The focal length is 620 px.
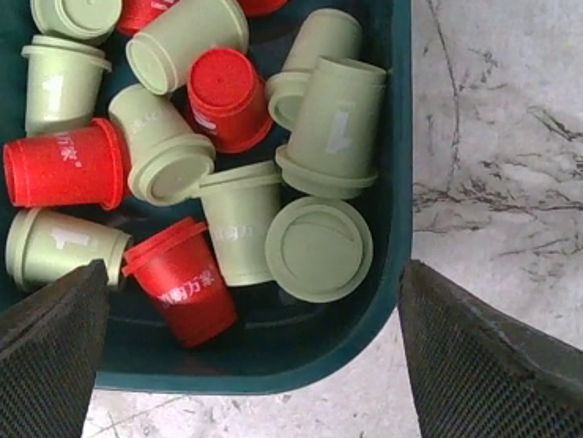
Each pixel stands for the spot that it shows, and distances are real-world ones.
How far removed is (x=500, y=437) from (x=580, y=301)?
6.82 inches

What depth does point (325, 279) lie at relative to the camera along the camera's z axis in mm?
210

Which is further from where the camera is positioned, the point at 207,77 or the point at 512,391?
the point at 207,77

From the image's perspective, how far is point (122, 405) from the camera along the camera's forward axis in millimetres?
253

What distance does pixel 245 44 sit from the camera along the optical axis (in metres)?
0.243

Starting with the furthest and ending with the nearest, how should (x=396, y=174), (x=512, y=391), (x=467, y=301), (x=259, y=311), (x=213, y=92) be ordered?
(x=259, y=311), (x=213, y=92), (x=396, y=174), (x=467, y=301), (x=512, y=391)

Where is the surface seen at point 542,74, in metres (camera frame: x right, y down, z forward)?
(0.103, -0.059, 0.257)

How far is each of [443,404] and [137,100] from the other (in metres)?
0.173

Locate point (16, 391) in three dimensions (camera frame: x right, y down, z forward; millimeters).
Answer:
(-43, 27, 95)

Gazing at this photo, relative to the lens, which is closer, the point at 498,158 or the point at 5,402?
the point at 5,402

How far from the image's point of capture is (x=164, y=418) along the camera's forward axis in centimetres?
25.1

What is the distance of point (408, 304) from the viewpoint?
142 mm

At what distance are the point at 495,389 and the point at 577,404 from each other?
0.021 metres

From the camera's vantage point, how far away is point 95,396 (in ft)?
0.835

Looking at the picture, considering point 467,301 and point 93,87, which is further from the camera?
point 93,87

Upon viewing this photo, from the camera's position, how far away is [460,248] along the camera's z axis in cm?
25.0

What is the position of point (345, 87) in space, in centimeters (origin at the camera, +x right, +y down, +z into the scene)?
(1.8, -4.3, 20.2)

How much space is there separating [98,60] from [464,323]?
19.4cm

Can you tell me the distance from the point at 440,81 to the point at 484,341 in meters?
0.184

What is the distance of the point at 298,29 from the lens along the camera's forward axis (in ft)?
0.869

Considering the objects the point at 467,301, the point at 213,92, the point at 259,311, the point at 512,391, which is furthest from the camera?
the point at 259,311

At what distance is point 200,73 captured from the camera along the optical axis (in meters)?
0.223

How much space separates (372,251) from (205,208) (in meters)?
0.065
